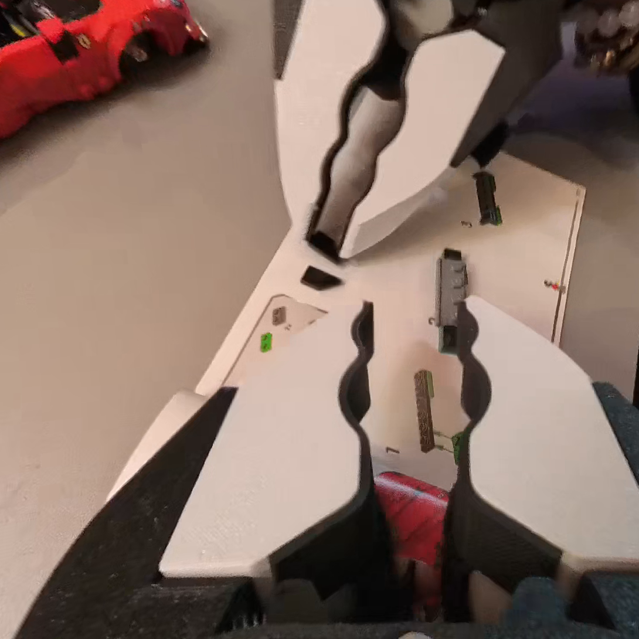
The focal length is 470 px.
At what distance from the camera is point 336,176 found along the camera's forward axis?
221 mm

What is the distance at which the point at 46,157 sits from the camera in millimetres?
214

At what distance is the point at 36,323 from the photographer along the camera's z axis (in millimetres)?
182

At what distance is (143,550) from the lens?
71 mm

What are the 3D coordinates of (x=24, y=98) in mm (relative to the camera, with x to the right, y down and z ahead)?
(-105, -82, 208)

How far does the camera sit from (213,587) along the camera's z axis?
6.4 cm

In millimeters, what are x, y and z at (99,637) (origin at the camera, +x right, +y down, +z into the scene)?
(-25, 38, 62)

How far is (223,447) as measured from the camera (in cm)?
8.6

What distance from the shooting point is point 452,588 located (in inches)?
5.44

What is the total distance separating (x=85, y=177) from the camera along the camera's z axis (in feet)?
0.69

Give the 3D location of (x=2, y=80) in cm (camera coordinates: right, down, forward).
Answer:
(-10.7, -8.4, 19.9)

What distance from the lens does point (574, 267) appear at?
0.21 metres
